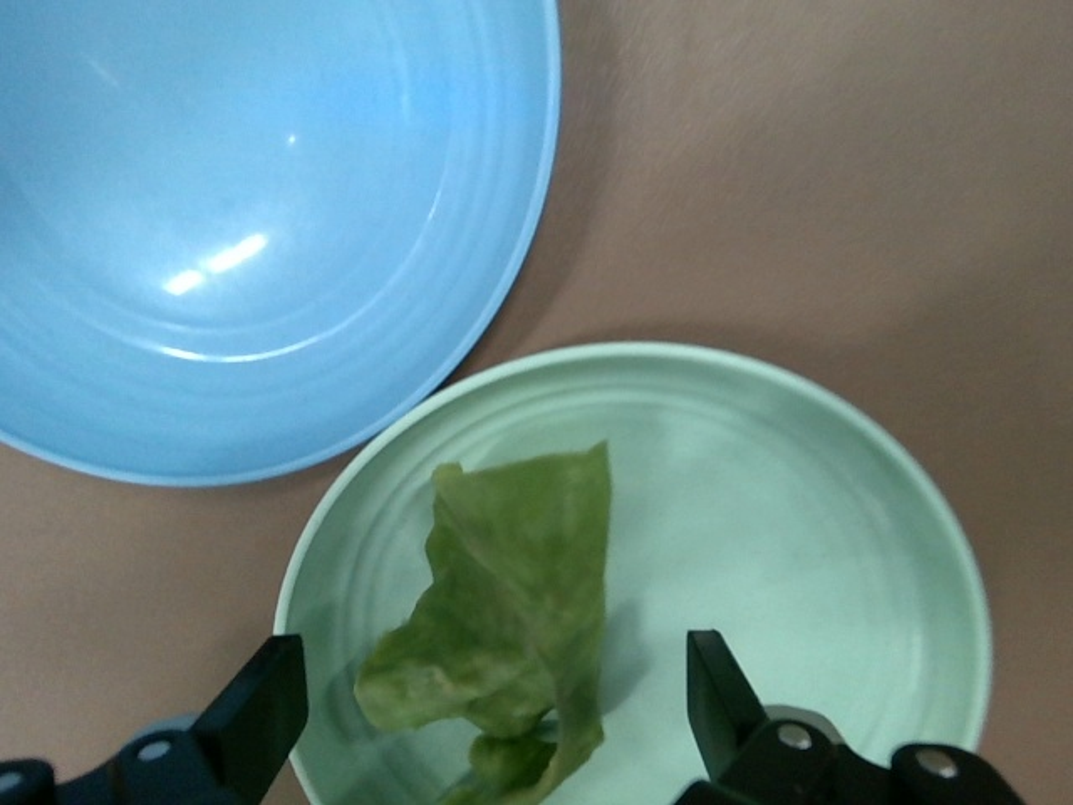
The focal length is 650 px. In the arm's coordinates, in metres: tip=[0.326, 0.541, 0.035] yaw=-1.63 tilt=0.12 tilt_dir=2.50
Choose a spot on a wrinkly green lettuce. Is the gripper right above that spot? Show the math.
Wrinkly green lettuce: at (503, 623)
Where the gripper would land: (499, 632)
Offset right in the picture ≈ 0.002 m
Offset up in the picture ≈ 0.002 m
Picture right, in the arm's axes = (cos(yaw), sin(yaw)) = (cos(-1.63), sin(-1.63)) = (-0.059, -0.998)
Picture up, in the arm's axes = (-sin(yaw), cos(yaw)) = (0.998, -0.059)
Move = offset right × picture right + offset up × picture up = 0.002 × (-0.059, -0.998) + 0.002 × (0.998, -0.059) = (0.002, -0.002) m
Target = tip + move = (0.326, 0.541) + (0.002, -0.002) = (0.328, 0.539) m
Length of the move = √(0.002² + (-0.002)²) = 0.003 m
Lined up (within 0.02 m)? 0.003 < 0.02, so yes
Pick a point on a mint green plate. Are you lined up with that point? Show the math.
Mint green plate: at (805, 537)
Where the gripper would land: (499, 632)
Offset right in the picture ≈ 0.085 m
Offset up in the picture ≈ 0.016 m
Picture right, in the arm's axes = (cos(yaw), sin(yaw)) = (cos(-1.63), sin(-1.63)) = (-0.059, -0.998)
Picture up, in the arm's axes = (-sin(yaw), cos(yaw)) = (0.998, -0.059)
Move = offset right × picture right + offset up × picture up = 0.085 × (-0.059, -0.998) + 0.016 × (0.998, -0.059) = (0.011, -0.086) m
Target = tip + move = (0.326, 0.541) + (0.011, -0.086) = (0.337, 0.455) m
Length of the move = √(0.011² + (-0.086)²) = 0.087 m
Lined up (within 0.02 m)? 0.087 ≥ 0.02, so no
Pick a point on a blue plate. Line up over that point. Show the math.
Blue plate: at (253, 200)
Where the gripper would land: (499, 632)
Offset right in the picture ≈ -0.068 m
Offset up in the picture ≈ 0.110 m
Picture right, in the arm's axes = (cos(yaw), sin(yaw)) = (cos(-1.63), sin(-1.63)) = (-0.059, -0.998)
Picture up, in the arm's axes = (-sin(yaw), cos(yaw)) = (0.998, -0.059)
Move = offset right × picture right + offset up × picture up = -0.068 × (-0.059, -0.998) + 0.110 × (0.998, -0.059) = (0.114, 0.061) m
Target = tip + move = (0.326, 0.541) + (0.114, 0.061) = (0.440, 0.602) m
Length of the move = √(0.114² + 0.061²) = 0.129 m
Lined up already (within 0.02 m)? 0.129 ≥ 0.02, so no
